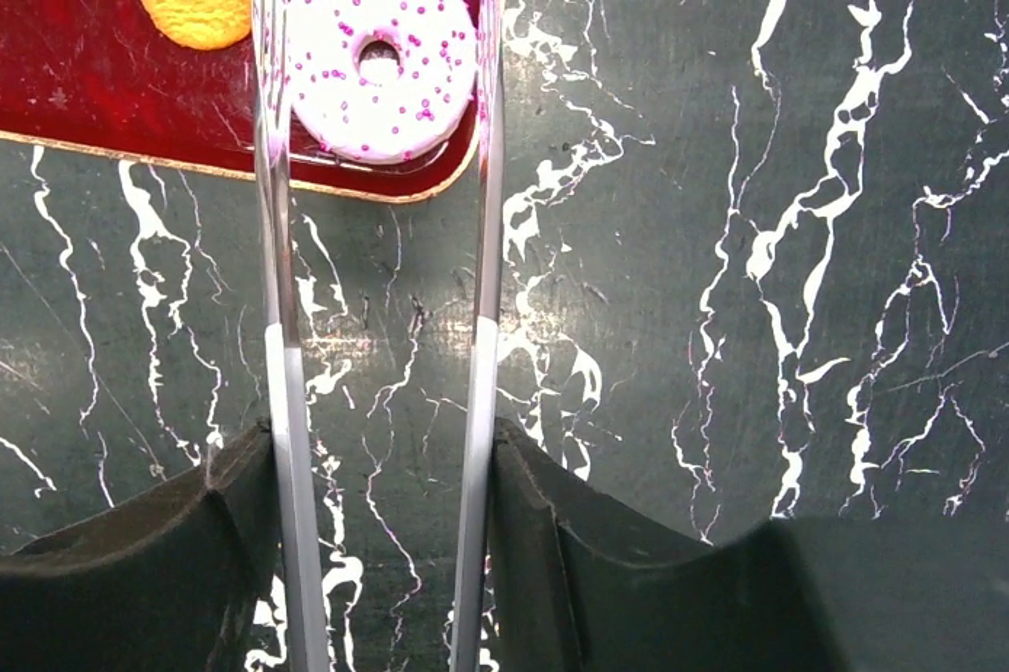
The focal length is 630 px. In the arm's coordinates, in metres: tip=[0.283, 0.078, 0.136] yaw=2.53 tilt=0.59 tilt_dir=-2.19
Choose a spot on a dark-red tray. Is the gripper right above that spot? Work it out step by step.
Dark-red tray: at (58, 73)
Where the gripper would land: (392, 313)
Offset right in the image: about -0.122 m
Offset up in the image: about 0.094 m
Image right, in the arm's axes = (cos(yaw), sin(yaw)) = (cos(2.53), sin(2.53)) = (-0.819, 0.574)
Image up, in the arm's axes = (-sin(yaw), cos(yaw)) = (-0.574, -0.819)
Move = offset right * image right + offset up * image up = -0.122 * (-0.819, 0.574) + 0.094 * (-0.574, -0.819) = (0.046, -0.147) m
Goal = tip + move = (0.283, 0.078) + (0.046, -0.147) = (0.329, -0.069) m
Length of the move = sqrt(0.046^2 + (-0.147)^2) = 0.154 m
Lined up (within 0.02 m)? 0.154 >= 0.02, so no
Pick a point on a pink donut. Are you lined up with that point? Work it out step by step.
Pink donut: at (378, 117)
Where the gripper would land: (392, 313)
Offset right in the image: about -0.003 m
Offset up in the image: about 0.076 m
Image right, in the arm's axes = (cos(yaw), sin(yaw)) = (cos(2.53), sin(2.53)) = (-0.819, 0.574)
Image up, in the arm's axes = (-sin(yaw), cos(yaw)) = (-0.574, -0.819)
Move = offset right * image right + offset up * image up = -0.003 * (-0.819, 0.574) + 0.076 * (-0.574, -0.819) = (-0.041, -0.064) m
Goal = tip + move = (0.283, 0.078) + (-0.041, -0.064) = (0.242, 0.014) m
Length of the move = sqrt((-0.041)^2 + (-0.064)^2) = 0.076 m
Lined up (within 0.02 m)? 0.076 >= 0.02, so no
